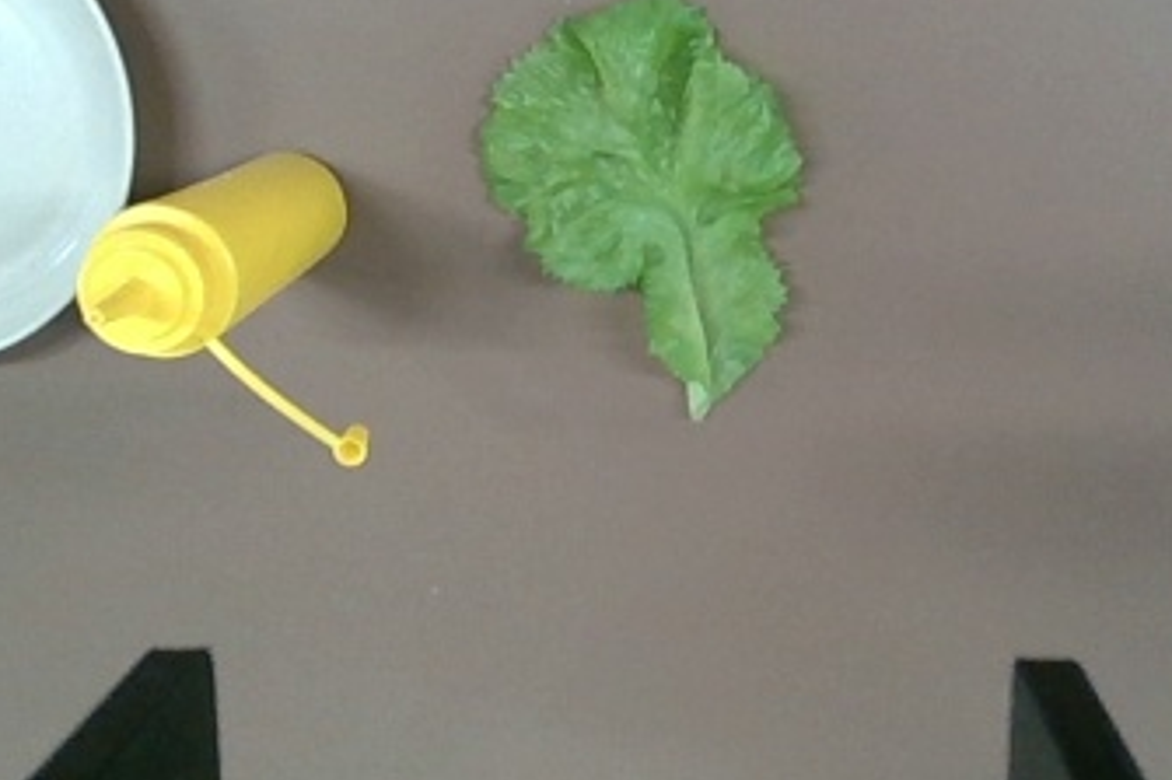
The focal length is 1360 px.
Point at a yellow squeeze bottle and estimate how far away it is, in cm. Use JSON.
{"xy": [204, 253], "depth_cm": 40.6}
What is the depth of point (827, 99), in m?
0.541
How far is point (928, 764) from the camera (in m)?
0.592
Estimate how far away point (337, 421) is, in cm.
56.3
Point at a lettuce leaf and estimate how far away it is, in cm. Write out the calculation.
Location: (641, 155)
Endpoints: (532, 49), (784, 301)
Size in the image = sqrt((784 - 532)**2 + (301 - 49)**2) = 356 px
Physical size ~ 14.1 cm
Distance = focal length * physical size / size in the image = 1360 * 14.1 / 356 = 53.9 cm
